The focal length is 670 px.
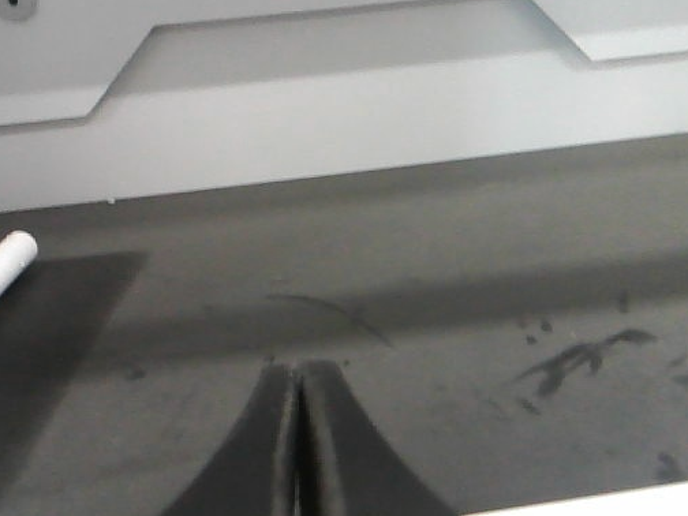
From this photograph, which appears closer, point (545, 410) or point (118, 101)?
point (545, 410)

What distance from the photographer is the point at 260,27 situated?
0.920m

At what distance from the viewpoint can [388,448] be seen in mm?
87

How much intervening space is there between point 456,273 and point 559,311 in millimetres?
110

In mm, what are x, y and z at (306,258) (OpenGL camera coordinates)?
(-40, -1, -714)

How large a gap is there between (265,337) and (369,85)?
1.774 feet

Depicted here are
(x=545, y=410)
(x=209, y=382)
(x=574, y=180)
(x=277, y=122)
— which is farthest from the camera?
(x=277, y=122)

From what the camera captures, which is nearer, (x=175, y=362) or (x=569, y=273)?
(x=175, y=362)

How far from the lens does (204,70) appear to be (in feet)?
3.054

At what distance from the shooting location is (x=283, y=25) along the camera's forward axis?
36.38 inches

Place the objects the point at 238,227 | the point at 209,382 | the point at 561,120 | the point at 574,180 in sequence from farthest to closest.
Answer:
the point at 561,120
the point at 574,180
the point at 238,227
the point at 209,382

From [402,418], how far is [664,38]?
0.819 metres

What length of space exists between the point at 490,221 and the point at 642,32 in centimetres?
44.0

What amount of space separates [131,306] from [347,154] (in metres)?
0.485

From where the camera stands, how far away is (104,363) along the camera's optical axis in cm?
53.1

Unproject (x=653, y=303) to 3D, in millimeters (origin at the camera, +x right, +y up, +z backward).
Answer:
(250, -37, -572)

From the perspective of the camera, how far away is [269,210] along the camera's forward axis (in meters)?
0.882

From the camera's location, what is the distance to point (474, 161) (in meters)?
1.028

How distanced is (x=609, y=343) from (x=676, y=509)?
189 millimetres

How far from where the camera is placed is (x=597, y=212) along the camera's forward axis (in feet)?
2.580

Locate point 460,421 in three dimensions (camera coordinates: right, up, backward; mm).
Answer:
(74, -104, -441)

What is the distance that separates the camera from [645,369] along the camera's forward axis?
0.484m
